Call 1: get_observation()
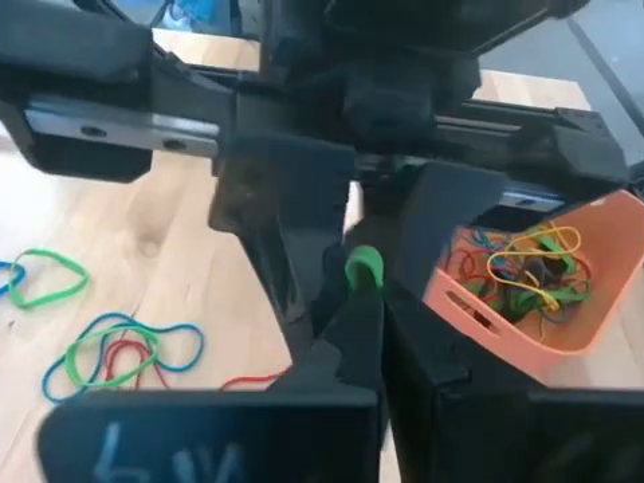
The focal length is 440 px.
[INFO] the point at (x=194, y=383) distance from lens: 33 centimeters
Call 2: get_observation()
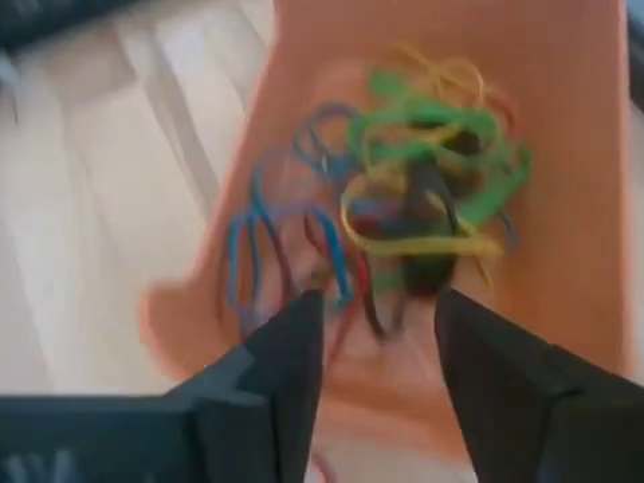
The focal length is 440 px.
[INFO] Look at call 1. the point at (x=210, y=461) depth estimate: 4 centimeters
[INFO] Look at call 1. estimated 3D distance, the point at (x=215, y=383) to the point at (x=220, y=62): 44 centimeters
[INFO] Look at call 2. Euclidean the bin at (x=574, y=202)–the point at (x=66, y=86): 28 centimeters
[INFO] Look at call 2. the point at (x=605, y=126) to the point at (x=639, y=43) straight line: 13 centimeters
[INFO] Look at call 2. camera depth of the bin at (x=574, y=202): 16 centimeters
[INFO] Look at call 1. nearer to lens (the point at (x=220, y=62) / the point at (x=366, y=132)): The point at (x=366, y=132)
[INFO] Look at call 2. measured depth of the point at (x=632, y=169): 23 centimeters
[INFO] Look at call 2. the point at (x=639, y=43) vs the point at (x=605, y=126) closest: The point at (x=605, y=126)
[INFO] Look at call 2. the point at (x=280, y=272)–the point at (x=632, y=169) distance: 19 centimeters
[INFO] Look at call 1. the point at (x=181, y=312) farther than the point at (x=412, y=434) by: 29 centimeters
